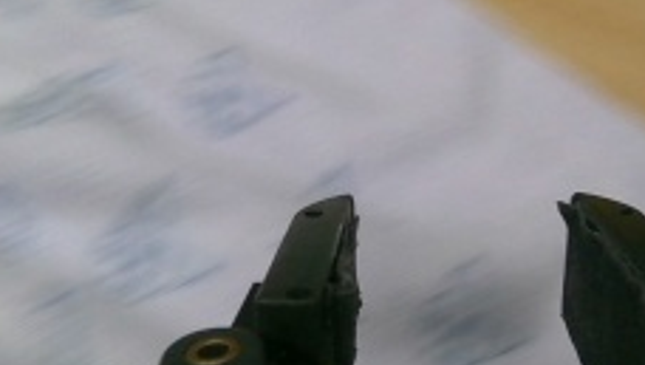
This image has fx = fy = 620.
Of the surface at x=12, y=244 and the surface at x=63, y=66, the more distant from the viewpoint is the surface at x=63, y=66.
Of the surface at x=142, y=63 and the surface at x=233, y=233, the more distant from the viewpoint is the surface at x=142, y=63.
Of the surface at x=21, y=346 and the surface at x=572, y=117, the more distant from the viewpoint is the surface at x=572, y=117.
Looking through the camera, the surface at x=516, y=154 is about 19.3cm away.
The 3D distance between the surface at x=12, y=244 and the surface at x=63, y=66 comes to 6.5cm.
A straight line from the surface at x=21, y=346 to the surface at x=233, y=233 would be 5.8cm long.
